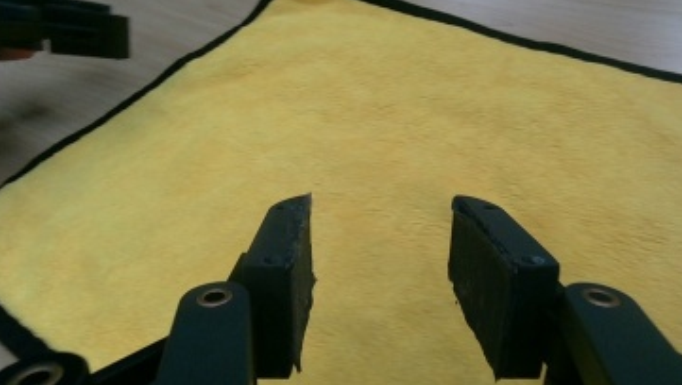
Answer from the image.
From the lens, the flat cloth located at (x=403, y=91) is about 23.9 centimetres away.
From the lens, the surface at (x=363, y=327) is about 15.2 centimetres away.
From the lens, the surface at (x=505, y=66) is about 24.2 centimetres away.
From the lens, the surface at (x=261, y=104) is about 25.0 centimetres away.
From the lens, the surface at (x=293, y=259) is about 7.2 centimetres away.
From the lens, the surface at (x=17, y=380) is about 5.2 centimetres away.
